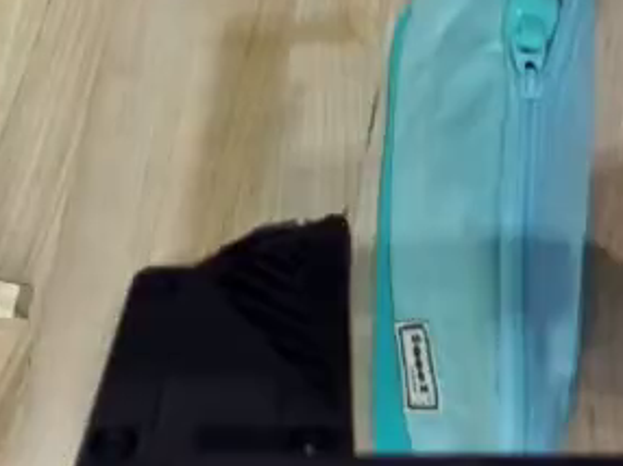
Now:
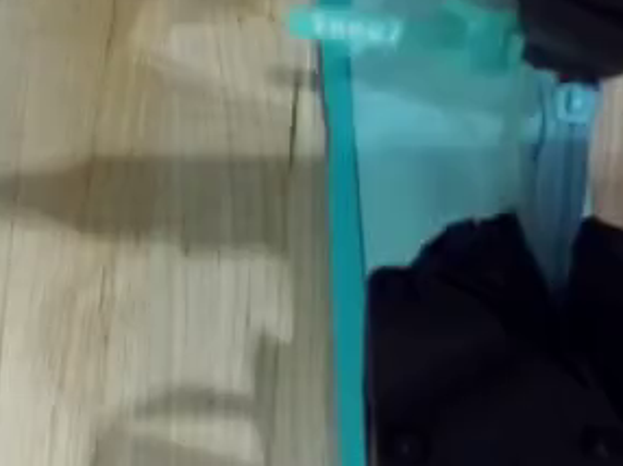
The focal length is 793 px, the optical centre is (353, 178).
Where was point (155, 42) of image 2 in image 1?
[279, 54]
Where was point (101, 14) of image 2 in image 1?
[243, 32]
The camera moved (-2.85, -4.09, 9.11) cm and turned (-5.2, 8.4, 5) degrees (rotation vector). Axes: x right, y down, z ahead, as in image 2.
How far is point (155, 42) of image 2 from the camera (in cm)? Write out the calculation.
Match in image 1: (279, 54)
Lens distortion: small
Without the rotation = (279, 54) rotated by (5.2, -8.4, -5) degrees = (142, -13)
Disparity in y = -13 - 42 = -55 px
Pixels from centre = -13 - 178 = -191 px
Depth = (focal length * move down - pixels from centre * move ahead) / disparity = (793 * (-4.09) - (-191) * 9.11) / (-55) = (-3243.37 - (-1740.01)) / (-55) = -1503.36 / (-55) = 27.3 cm
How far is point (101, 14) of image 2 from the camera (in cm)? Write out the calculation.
Match in image 1: (243, 32)
Lens distortion: small
Without the rotation = (243, 32) rotated by (5.2, -8.4, -5) degrees = (101, -34)
Disparity in y = -34 - 14 = -48 px
Pixels from centre = -34 - 178 = -212 px
Depth = (focal length * move down - pixels from centre * move ahead) / disparity = (793 * (-4.09) - (-212) * 9.11) / (-48) = (-3243.37 - (-1931.32)) / (-48) = -1312.05 / (-48) = 27.3 cm
